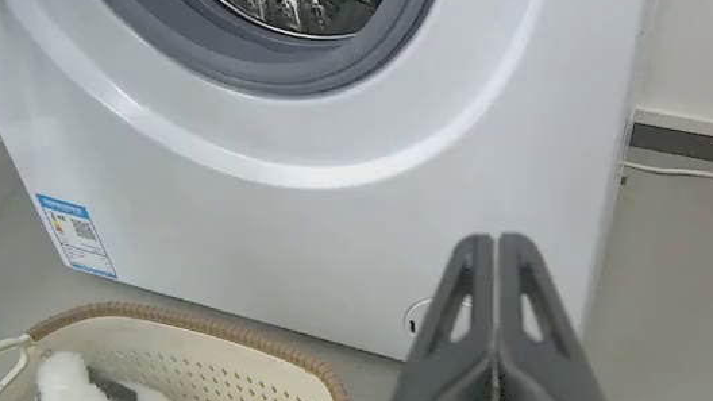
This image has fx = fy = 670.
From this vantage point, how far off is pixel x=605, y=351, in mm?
709 mm

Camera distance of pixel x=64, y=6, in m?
0.613 m

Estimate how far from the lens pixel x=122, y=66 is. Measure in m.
0.625 m

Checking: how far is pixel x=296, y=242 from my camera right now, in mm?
639 mm

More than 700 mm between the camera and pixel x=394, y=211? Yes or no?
no

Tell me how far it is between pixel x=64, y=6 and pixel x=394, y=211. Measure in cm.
33.1 cm

